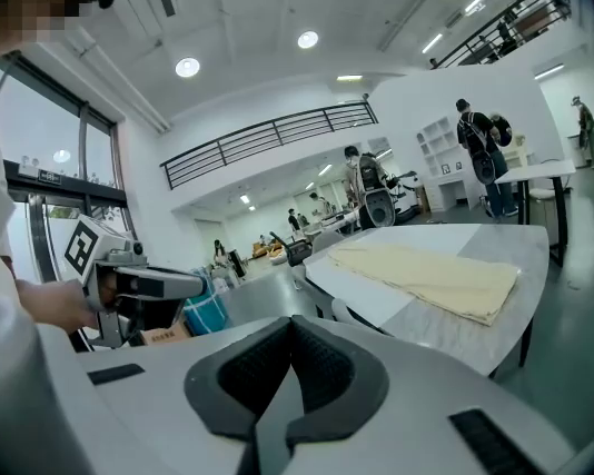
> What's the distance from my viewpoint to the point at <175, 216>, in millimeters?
3682
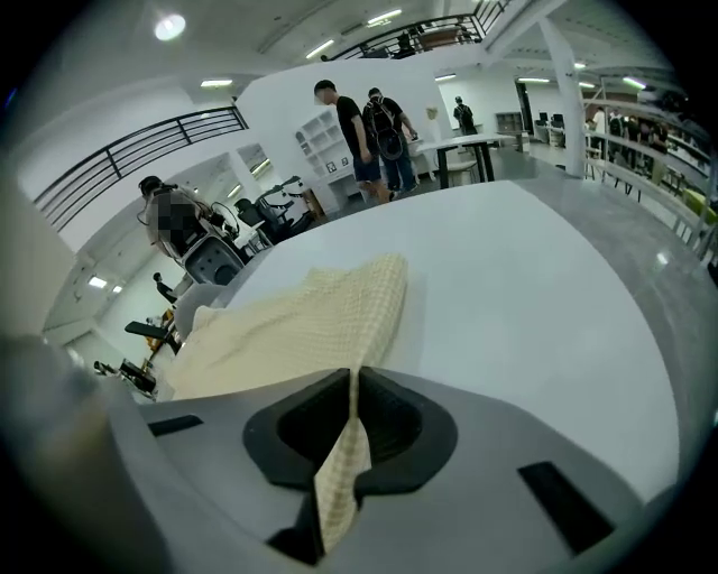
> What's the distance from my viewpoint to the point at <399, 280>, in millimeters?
175
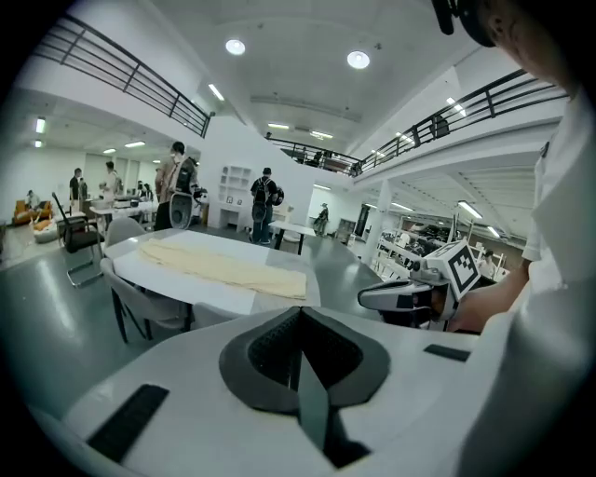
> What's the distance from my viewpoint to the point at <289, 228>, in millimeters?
2132
